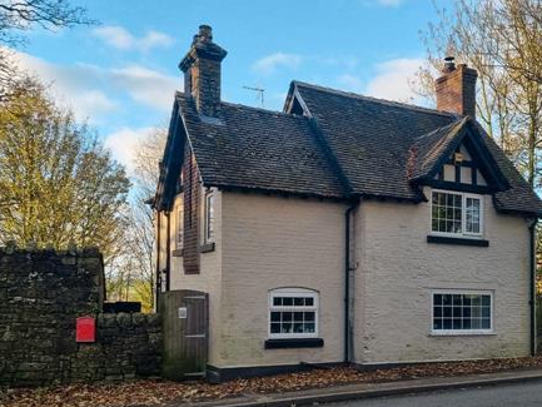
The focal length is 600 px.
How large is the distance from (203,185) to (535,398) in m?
9.25

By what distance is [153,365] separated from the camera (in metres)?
14.7

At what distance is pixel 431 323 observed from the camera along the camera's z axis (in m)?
16.9

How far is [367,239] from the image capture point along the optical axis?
636 inches

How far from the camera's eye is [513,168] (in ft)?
67.7

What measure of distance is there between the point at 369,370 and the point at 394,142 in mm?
7158

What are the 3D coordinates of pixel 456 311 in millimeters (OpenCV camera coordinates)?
(5453, 3169, 17501)

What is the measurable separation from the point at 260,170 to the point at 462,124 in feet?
20.8

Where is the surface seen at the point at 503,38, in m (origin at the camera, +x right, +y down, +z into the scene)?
(10.39, -7.37, 25.93)

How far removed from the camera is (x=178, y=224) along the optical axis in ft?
65.4

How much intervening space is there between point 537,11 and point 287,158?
1504cm

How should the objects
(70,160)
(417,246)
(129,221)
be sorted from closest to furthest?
(417,246) → (70,160) → (129,221)

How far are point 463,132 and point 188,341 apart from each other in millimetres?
9827

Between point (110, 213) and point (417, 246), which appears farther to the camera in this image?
point (110, 213)

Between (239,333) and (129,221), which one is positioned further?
(129,221)

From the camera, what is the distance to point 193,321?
15.1 metres

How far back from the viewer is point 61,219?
29.3 m

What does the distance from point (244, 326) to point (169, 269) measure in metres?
6.31

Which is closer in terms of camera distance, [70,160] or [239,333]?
[239,333]

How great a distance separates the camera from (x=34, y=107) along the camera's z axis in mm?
25887

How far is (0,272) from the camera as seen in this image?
45.5 feet

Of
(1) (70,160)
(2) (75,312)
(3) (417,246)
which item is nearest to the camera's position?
(2) (75,312)

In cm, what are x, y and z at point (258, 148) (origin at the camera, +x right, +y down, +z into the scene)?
(-34, -153, 1672)
